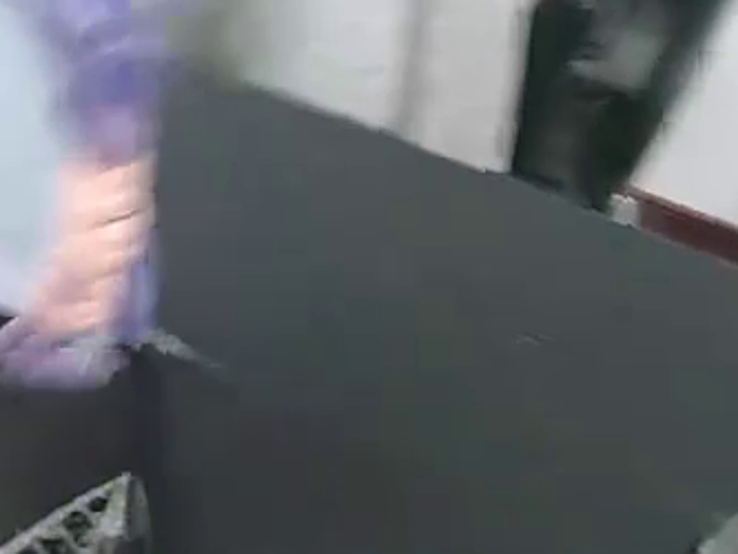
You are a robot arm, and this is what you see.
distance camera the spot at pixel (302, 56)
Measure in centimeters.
68.6
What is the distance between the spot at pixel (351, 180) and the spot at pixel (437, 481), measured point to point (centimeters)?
18.2
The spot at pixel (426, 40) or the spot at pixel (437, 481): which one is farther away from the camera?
spot at pixel (426, 40)
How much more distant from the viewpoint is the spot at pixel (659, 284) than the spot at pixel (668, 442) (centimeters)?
7.8
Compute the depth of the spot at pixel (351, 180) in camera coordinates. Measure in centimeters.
47.3
